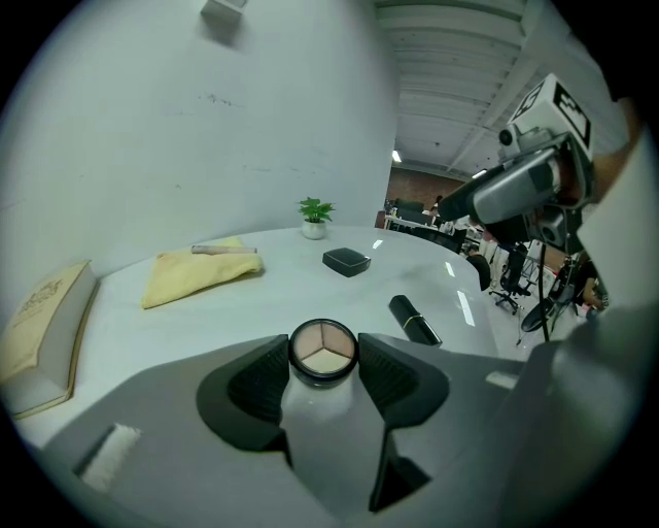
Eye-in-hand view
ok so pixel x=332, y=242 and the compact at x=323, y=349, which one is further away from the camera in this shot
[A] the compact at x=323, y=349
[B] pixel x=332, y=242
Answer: B
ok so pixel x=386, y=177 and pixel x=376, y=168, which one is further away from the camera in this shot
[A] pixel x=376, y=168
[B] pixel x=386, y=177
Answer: B
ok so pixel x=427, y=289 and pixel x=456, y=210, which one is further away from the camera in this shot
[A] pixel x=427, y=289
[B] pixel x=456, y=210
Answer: A
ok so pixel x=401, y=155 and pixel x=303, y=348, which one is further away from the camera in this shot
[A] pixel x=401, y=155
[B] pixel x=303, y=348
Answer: A
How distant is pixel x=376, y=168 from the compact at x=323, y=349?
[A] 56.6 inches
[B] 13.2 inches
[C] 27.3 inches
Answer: A
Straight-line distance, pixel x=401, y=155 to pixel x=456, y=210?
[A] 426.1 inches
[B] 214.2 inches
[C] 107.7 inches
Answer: B
